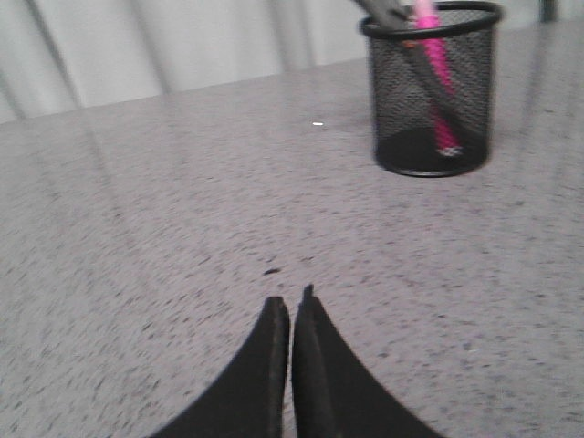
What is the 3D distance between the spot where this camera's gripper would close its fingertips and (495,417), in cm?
8.9

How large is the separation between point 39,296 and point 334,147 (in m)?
0.230

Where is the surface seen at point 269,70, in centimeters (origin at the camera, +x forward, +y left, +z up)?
(58.7, 3.0, 17.0)

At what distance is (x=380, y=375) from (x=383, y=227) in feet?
0.332

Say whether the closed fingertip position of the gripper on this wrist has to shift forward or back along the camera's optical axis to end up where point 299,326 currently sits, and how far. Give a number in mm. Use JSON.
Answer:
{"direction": "back", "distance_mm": 20}

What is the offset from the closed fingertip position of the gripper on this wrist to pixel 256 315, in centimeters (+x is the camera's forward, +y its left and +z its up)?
(9.7, 1.6, -2.1)

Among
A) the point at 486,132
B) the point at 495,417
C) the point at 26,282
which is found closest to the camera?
the point at 495,417

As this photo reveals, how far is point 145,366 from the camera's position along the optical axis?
19.6 cm

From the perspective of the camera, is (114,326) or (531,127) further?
(531,127)

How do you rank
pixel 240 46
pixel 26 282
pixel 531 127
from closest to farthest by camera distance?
pixel 26 282
pixel 531 127
pixel 240 46

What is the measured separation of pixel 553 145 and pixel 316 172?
0.543 feet

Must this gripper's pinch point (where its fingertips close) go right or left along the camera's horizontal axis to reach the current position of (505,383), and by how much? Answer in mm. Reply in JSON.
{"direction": "right", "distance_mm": 77}

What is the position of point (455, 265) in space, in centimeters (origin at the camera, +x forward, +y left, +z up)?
(22.3, -8.1, -3.2)

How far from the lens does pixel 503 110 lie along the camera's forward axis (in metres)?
0.380

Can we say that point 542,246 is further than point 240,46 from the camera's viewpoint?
No

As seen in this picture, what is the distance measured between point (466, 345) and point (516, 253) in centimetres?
6.8

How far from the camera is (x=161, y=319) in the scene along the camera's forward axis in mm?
220

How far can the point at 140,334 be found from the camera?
0.699ft

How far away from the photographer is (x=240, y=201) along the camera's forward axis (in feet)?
1.022

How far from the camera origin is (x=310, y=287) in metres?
0.212

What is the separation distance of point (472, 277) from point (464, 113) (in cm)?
11.4

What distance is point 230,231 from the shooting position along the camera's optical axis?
11.02 inches

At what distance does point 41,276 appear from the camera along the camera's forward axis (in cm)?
26.8

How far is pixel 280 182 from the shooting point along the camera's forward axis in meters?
0.327

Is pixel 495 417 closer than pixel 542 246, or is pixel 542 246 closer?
pixel 495 417

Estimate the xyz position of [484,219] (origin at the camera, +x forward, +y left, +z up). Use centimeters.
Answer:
(25.3, -10.8, -1.0)

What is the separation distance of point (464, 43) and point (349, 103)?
20.3cm
